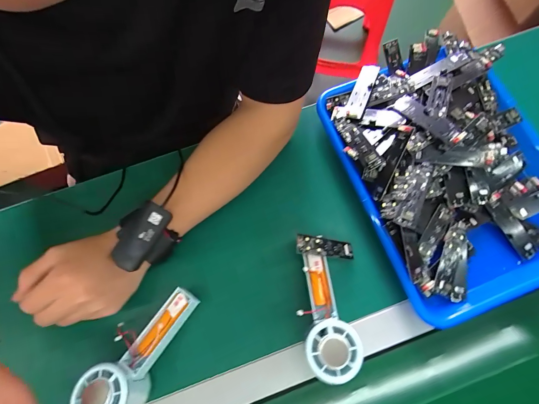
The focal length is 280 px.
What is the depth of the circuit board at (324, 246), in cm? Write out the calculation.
Endpoints: (296, 243), (352, 249)
True size ≈ 6.7 cm
Apparent size = √((352 − 296)² + (249 − 243)²) = 56 px
Depth = focal length × true size ÷ apparent size = 280 × 6.7 ÷ 56 = 33.5 cm
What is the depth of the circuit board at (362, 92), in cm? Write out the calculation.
Endpoints: (371, 65), (351, 118)
True size ≈ 7.7 cm
Apparent size = √((371 − 351)² + (118 − 65)²) = 57 px
Depth = focal length × true size ÷ apparent size = 280 × 7.7 ÷ 57 = 37.8 cm
